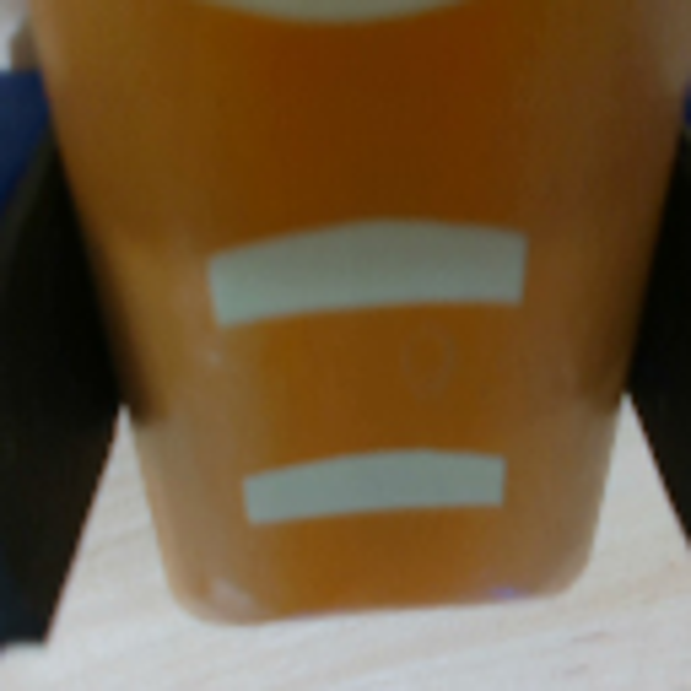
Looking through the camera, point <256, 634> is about 4 inches away.
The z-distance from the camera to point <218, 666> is 4 inches.
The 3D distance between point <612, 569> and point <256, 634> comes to 2 inches.
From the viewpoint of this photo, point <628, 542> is 4 inches away.
